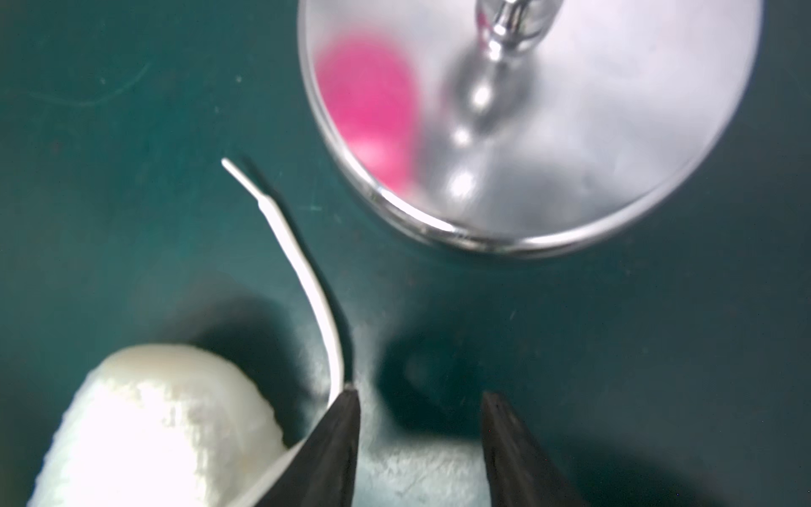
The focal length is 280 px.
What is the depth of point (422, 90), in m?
0.10
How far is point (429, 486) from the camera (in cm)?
10.8
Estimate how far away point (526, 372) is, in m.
0.11
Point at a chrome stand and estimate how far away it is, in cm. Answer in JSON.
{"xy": [526, 131], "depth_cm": 9.5}
